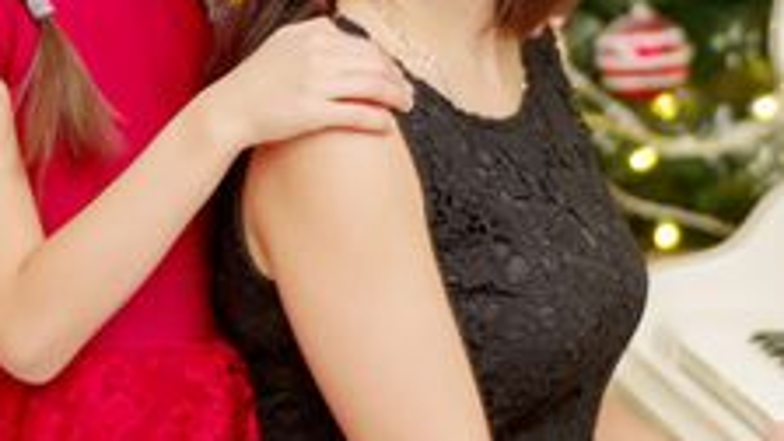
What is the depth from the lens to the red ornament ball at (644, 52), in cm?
418.8
